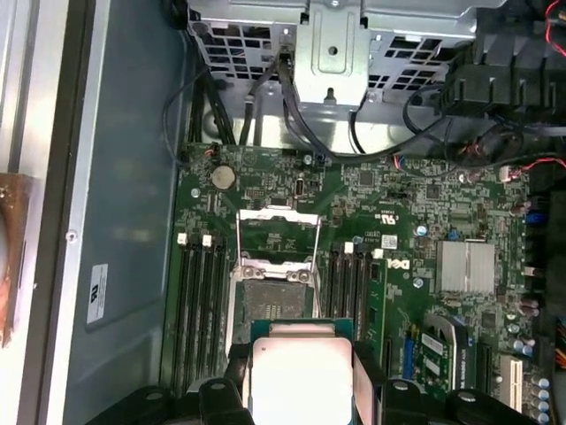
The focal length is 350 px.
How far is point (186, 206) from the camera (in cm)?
30.2
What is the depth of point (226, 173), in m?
0.298
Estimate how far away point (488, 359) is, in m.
0.286
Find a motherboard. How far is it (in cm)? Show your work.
Position in the image: (286, 234)
Endpoints: (169, 268), (524, 287)
Span in the image = √((524 − 169)² + (287 − 268)²) = 356 px
Actual span ≈ 30.1 cm
Distance from the camera = focal length × actual span ÷ span in the image = 350 × 30.1 ÷ 356 = 29.6 cm
